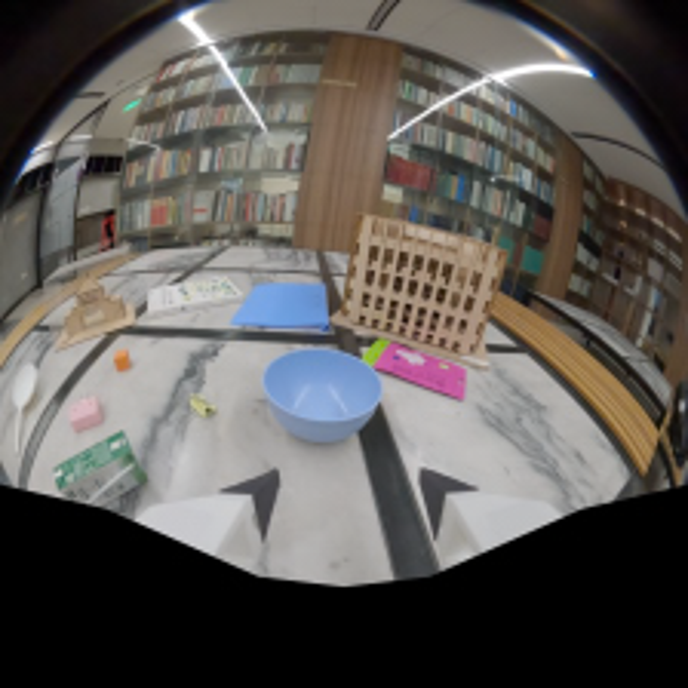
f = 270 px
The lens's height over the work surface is 10.6 in.
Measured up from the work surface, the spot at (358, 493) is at 0.0 in.
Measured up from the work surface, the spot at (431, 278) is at 6.3 in.
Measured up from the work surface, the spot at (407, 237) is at 9.3 in.
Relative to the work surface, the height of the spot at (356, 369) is 2.4 in.
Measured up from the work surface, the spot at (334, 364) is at 2.3 in.
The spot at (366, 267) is 6.0 in above the work surface.
